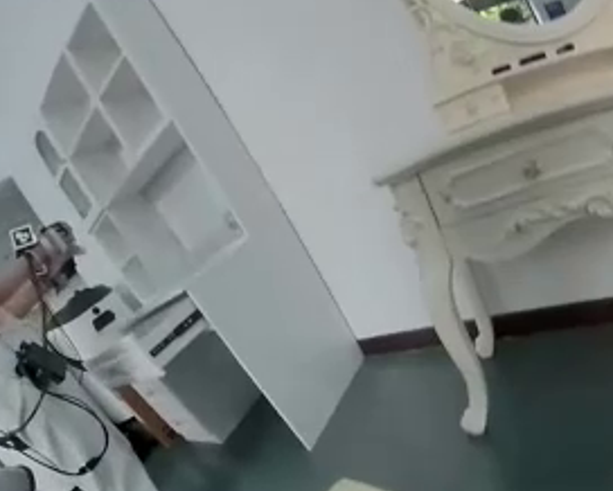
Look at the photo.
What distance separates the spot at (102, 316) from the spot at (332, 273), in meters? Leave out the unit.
1.54
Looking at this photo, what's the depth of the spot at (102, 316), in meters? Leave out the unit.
2.00
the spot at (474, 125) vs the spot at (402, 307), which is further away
spot at (402, 307)
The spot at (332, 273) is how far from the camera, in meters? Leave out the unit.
1.46
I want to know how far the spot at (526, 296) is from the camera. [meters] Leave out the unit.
1.07
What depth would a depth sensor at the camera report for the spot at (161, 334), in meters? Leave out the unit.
0.90
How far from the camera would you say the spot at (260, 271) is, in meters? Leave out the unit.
1.23
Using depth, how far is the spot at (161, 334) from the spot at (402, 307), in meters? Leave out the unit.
0.93
